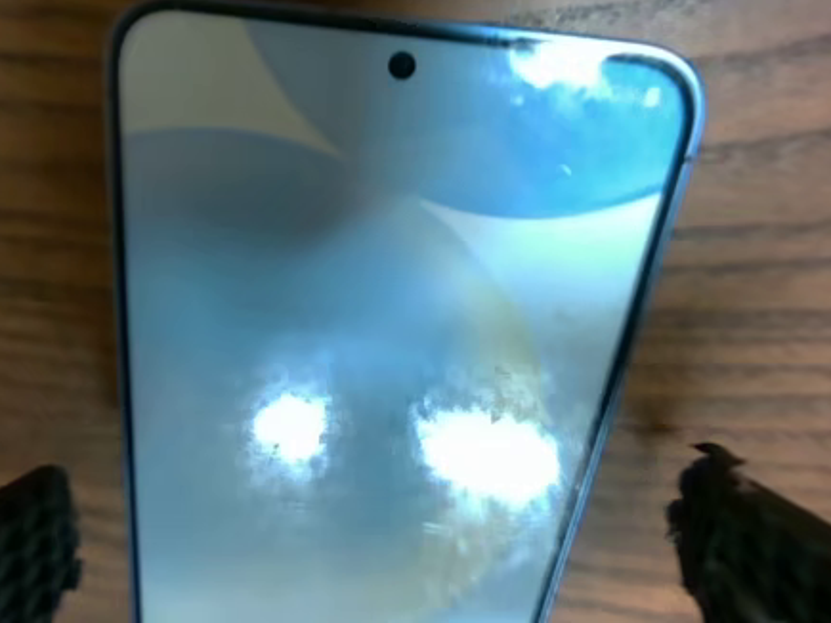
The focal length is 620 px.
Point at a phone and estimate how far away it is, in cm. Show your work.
Position in the image: (398, 182)
Edges: (119, 311), (640, 311)
Apparent size = 640 - 119 = 521 px
True size ≈ 8.1 cm
Distance = focal length × true size / apparent size = 620 × 8.1 / 521 = 9.6 cm
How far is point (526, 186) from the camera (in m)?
0.087
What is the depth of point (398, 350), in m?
0.098
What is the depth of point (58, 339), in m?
0.105
